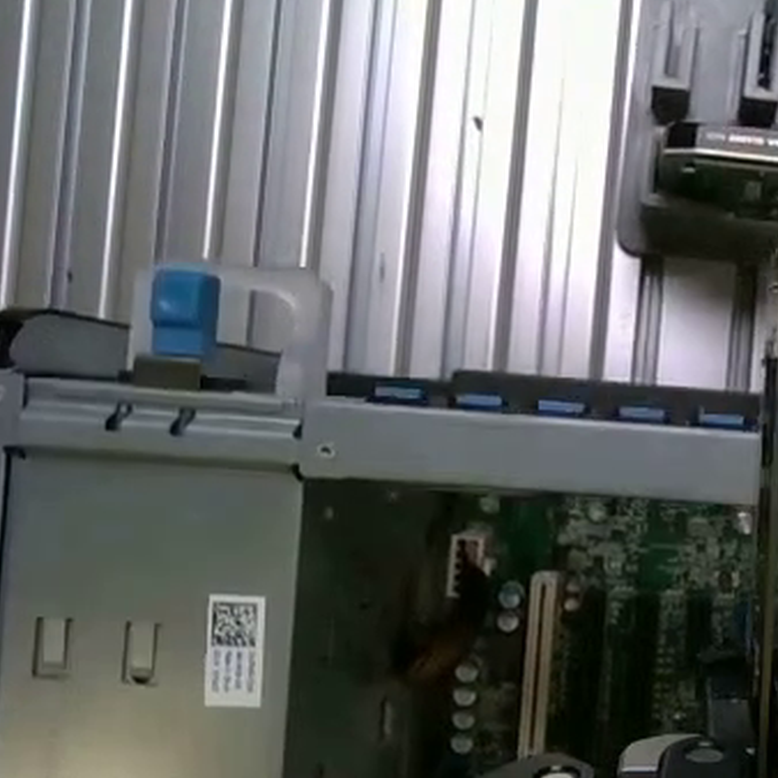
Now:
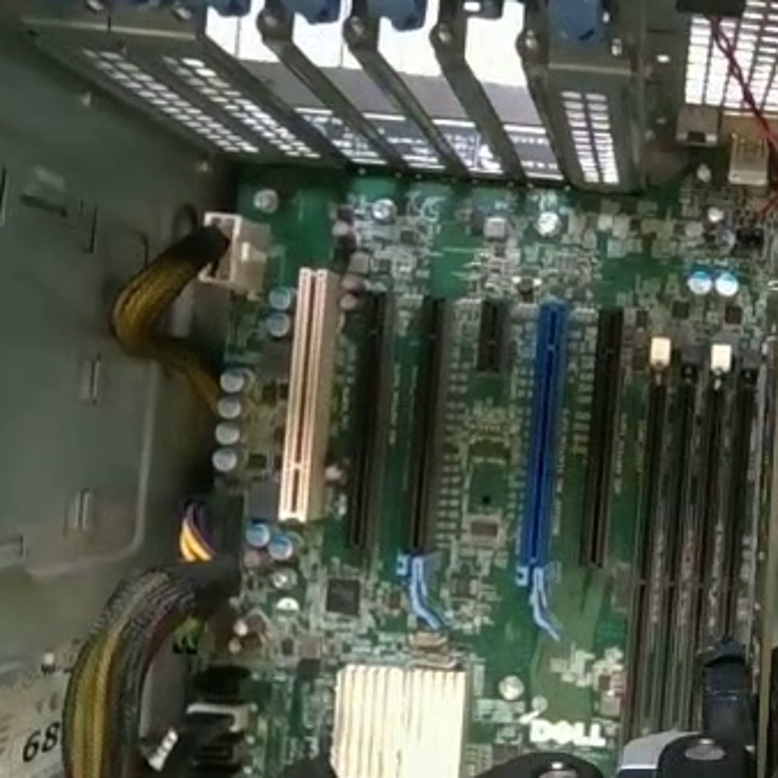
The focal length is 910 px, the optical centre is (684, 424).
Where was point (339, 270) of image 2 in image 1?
[561, 570]
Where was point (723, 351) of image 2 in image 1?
out of view
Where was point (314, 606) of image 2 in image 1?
out of view
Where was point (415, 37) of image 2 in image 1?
hidden
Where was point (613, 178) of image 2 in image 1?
out of view
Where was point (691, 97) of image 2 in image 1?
out of view
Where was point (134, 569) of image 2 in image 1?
out of view
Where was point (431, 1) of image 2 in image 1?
hidden
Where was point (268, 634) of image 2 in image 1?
out of view
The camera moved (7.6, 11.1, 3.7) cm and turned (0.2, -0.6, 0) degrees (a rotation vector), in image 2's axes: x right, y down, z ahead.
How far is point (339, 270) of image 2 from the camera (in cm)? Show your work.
Match in image 1: (561, 570)
Lens distortion: small
Corrected for the turn = (561, 570) rotated by (-0.2, 0.6, 0) degrees = (571, 573)
Disparity in y = 573 - 270 = 303 px
Pixels from centre = 573 - 424 = 149 px
Depth = (focal length * move down - pixels from centre * move ahead) / disparity = (910 * 11.1 - 149 * 3.7) / 303 = (10101 - 551.3) / 303 = 9549.7 / 303 = 31.5 cm
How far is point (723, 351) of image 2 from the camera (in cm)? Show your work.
Match in image 1: out of view, so can't triangulate
Depth ≈ 30.5 cm
